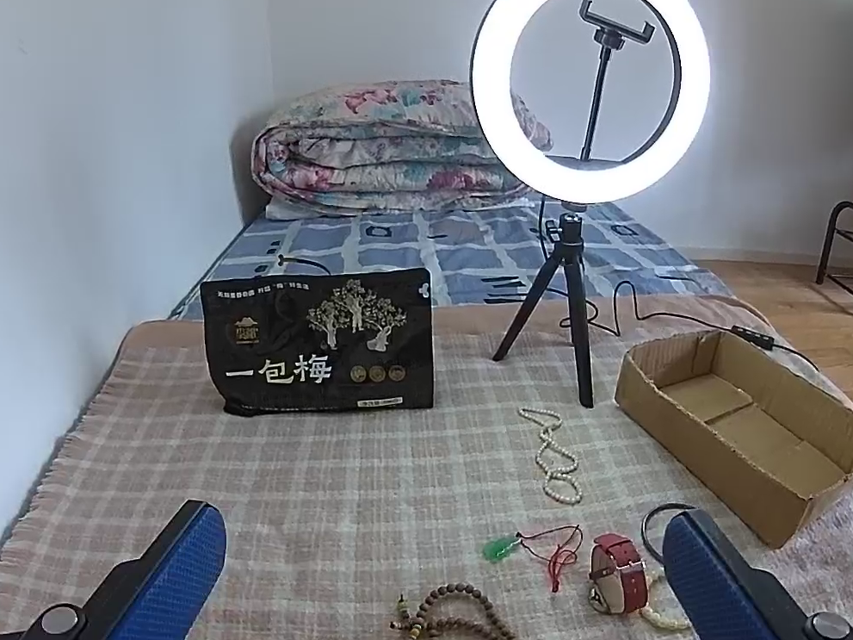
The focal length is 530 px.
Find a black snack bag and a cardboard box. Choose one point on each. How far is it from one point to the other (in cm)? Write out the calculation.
Black snack bag: at (338, 341), depth ≈ 52.8 cm
Cardboard box: at (763, 438), depth ≈ 48.3 cm
Gap in the image plane ≈ 45.8 cm
Depth gap = 52.8 − 48.3 = 4.5 cm
Distance = √(gap in the image plane² + depth gap²) = √(45.8² + 4.5²) = 46.0 cm
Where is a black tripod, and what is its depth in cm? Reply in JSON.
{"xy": [567, 256], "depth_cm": 54.8}
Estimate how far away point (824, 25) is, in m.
1.43
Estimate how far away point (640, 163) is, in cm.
49.4
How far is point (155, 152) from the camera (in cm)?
73.8
